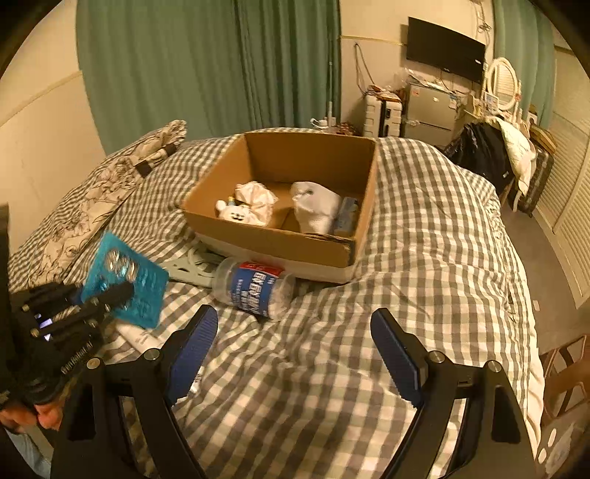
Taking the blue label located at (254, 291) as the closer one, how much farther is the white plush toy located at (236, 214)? around 7.8 cm
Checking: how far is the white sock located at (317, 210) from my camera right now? around 29.0 cm
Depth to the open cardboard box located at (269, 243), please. around 24.1 cm
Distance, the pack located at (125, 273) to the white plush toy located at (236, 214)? around 18.9 cm
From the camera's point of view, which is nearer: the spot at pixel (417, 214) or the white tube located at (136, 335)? the white tube located at (136, 335)
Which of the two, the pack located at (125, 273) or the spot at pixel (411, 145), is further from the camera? the spot at pixel (411, 145)
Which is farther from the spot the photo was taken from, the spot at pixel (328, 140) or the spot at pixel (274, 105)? the spot at pixel (274, 105)
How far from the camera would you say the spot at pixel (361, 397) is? around 13.4 cm
